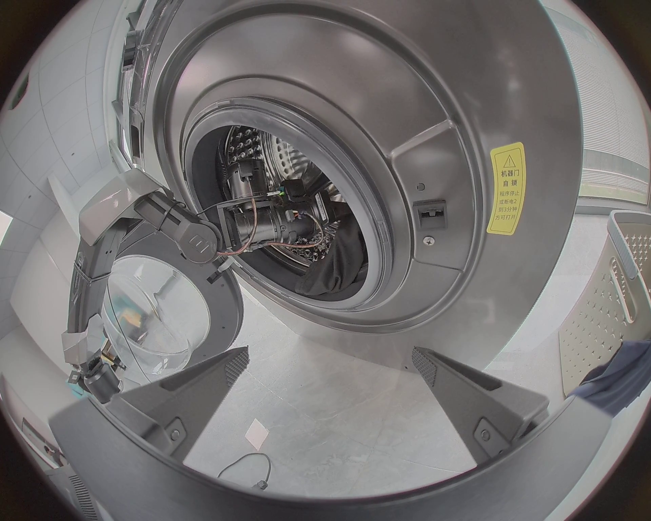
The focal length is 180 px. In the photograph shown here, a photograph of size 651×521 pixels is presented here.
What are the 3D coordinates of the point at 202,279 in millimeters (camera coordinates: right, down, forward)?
(-265, 41, 331)

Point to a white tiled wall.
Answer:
(40, 156)

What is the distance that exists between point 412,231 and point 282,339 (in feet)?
2.332

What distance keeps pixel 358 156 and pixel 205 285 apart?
1.280 feet

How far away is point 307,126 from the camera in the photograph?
0.095 metres

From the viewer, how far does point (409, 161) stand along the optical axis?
0.285ft

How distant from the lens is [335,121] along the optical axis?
0.089 meters

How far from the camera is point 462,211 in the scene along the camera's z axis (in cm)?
8.7

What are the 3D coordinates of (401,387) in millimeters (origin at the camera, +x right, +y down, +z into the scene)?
(199, 336, 377)

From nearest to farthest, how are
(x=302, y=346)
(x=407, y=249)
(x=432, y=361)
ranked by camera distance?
(x=432, y=361) → (x=407, y=249) → (x=302, y=346)

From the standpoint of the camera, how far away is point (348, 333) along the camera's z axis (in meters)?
0.347

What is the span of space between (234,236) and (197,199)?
0.108 meters

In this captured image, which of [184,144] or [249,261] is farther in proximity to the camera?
[249,261]

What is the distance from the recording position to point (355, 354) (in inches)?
19.09

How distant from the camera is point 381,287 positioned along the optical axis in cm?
18.2

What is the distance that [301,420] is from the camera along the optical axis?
1.352 ft

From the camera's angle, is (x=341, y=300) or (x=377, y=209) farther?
(x=341, y=300)

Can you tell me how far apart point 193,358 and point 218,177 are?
471mm
